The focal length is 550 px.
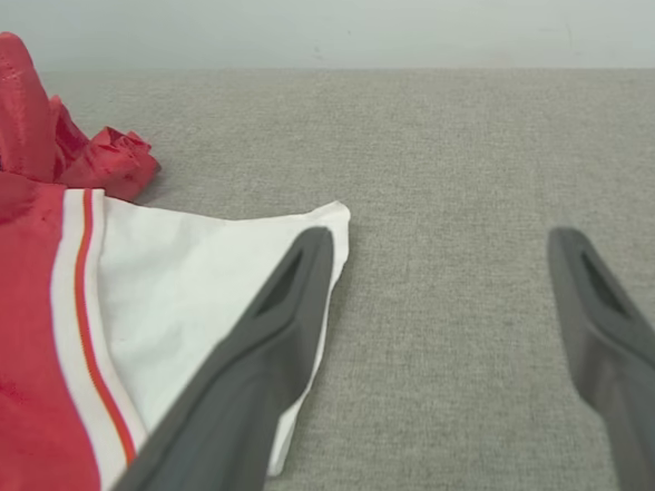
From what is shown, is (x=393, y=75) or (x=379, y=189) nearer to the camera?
(x=379, y=189)

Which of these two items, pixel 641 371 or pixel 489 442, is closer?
pixel 641 371

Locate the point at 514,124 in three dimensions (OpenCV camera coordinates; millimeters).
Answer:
(121, -80, 336)

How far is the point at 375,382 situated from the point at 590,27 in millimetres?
478

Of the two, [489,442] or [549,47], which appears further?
[549,47]

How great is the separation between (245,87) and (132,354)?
256 millimetres

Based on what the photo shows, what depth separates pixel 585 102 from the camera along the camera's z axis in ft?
1.147

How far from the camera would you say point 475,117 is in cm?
34.9

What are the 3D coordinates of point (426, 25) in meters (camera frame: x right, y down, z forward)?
(0.103, -0.234, 0.554)

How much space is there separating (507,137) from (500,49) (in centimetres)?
28.0

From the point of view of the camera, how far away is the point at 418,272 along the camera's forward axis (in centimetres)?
25.4

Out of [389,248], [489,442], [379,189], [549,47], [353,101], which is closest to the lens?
[489,442]

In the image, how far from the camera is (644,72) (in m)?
0.386

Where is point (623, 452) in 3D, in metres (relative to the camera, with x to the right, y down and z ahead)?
(0.041, 0.029, 0.071)

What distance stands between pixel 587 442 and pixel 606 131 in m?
0.213

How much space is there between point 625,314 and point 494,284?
0.531 feet

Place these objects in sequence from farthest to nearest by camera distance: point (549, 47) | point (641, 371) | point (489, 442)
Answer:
point (549, 47), point (489, 442), point (641, 371)

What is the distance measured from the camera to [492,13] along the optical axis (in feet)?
1.734

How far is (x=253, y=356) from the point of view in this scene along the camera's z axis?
0.083 meters

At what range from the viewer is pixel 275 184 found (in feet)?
1.042

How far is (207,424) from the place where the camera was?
7.3cm

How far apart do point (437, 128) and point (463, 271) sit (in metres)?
0.128

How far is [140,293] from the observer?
0.850 feet
